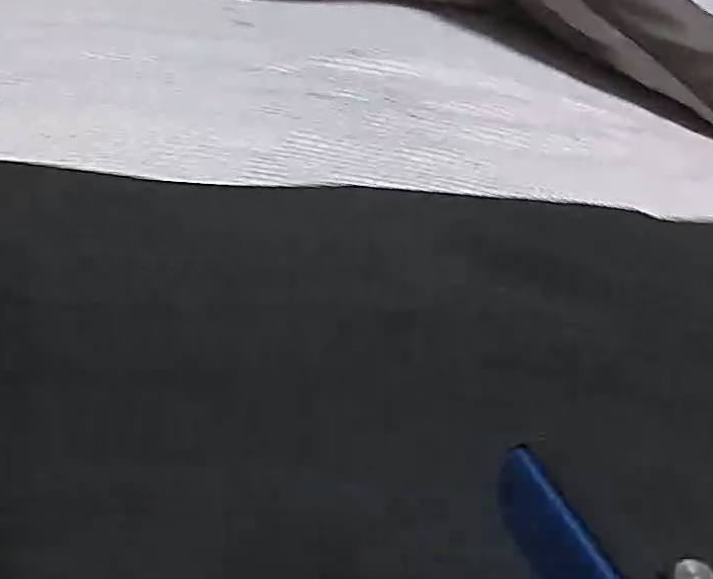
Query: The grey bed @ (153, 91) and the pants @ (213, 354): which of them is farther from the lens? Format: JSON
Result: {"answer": "grey bed"}
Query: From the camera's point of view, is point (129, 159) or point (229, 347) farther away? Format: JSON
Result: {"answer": "point (129, 159)"}
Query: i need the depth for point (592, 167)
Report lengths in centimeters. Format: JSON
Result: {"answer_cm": 59.3}
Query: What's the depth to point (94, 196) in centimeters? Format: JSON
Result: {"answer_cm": 32.1}
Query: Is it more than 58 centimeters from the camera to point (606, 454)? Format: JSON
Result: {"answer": false}
